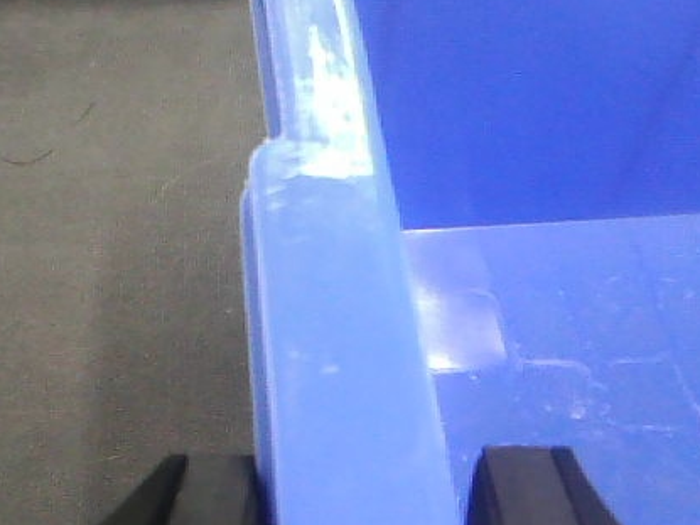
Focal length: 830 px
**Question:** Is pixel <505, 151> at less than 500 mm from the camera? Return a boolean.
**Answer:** true

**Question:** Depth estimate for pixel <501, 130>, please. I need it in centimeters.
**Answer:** 29.2 cm, roughly.

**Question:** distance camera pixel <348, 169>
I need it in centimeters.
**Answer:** Depth: 11.2 cm.

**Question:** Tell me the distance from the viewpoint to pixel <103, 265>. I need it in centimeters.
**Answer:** Roughly 61.2 cm from the viewpoint.

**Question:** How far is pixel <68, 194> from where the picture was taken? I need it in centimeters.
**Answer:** Its depth is about 65.3 cm.

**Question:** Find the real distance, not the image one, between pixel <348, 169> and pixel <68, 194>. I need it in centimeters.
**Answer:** 58.4 cm

